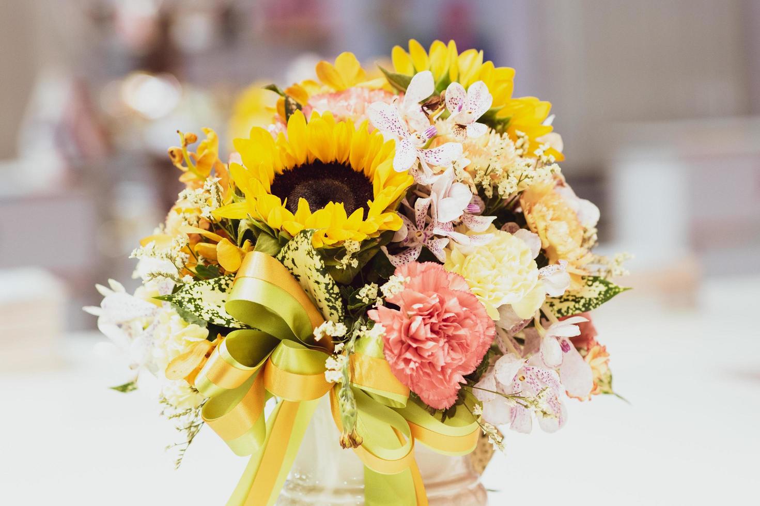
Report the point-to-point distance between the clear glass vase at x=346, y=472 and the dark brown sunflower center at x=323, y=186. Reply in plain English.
Estimated: 6 in.
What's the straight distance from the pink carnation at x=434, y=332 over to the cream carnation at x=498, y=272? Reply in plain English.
I'd say 2 in.
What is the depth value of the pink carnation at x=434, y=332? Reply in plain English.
That's 23 in.
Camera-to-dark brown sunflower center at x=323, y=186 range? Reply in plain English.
Maybe 25 in.
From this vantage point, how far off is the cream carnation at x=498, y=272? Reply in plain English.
I'd estimate 24 in.
